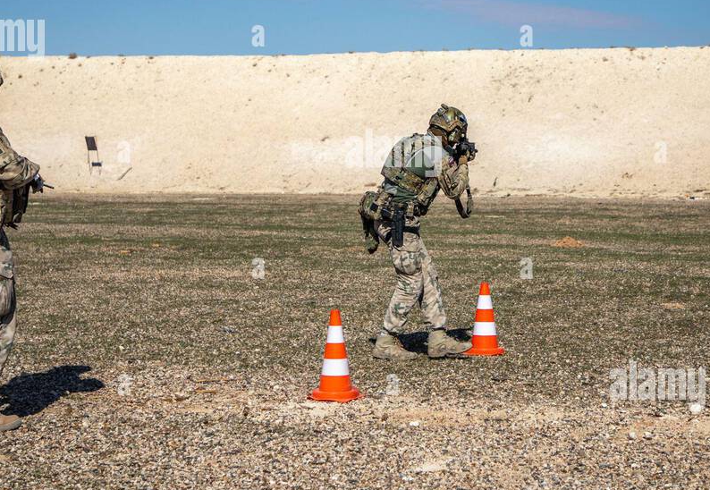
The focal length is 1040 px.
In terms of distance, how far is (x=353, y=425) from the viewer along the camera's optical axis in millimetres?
7491

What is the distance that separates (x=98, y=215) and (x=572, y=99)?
120 ft

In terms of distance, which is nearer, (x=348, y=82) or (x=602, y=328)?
(x=602, y=328)

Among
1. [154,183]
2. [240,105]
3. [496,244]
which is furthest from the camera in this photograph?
[240,105]

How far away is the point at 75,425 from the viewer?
24.8ft

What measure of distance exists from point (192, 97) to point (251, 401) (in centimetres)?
5986

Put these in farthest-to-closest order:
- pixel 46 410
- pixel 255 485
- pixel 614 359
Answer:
pixel 614 359, pixel 46 410, pixel 255 485

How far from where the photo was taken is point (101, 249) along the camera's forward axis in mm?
20379

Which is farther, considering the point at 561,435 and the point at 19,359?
the point at 19,359

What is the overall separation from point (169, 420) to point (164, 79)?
64.3 meters

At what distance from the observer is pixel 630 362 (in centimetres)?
962

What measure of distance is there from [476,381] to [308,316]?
385 centimetres

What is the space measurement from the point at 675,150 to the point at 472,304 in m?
42.5

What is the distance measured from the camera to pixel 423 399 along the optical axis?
326 inches

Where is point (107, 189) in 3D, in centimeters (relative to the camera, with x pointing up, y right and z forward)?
(277, -1219, 5179)

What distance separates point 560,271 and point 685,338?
5.91m

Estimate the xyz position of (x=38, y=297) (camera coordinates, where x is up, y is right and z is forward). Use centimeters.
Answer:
(-68, -416, 1394)

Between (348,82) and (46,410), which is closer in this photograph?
(46,410)

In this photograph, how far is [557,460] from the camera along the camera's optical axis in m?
6.61

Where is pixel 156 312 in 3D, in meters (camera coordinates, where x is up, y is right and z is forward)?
(-0.81, -2.38, 12.67)

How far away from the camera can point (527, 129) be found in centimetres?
5710

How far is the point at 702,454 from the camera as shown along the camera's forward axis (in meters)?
6.71

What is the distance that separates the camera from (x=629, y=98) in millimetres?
59241
